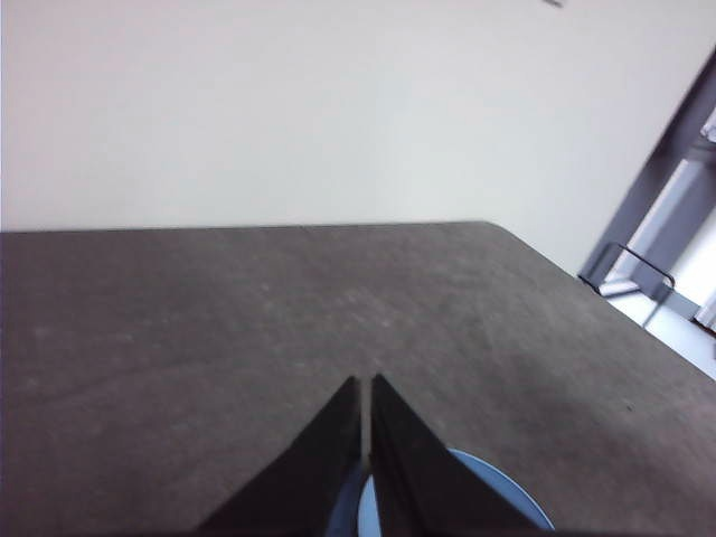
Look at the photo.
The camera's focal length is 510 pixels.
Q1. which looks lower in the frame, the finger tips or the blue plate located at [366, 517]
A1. the blue plate located at [366, 517]

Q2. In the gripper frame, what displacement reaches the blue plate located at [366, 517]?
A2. 0.1 cm to the left, 27.9 cm down, 22.8 cm forward

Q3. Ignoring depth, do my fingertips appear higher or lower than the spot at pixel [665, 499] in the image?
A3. higher

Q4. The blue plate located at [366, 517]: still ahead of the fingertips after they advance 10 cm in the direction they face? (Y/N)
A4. Y

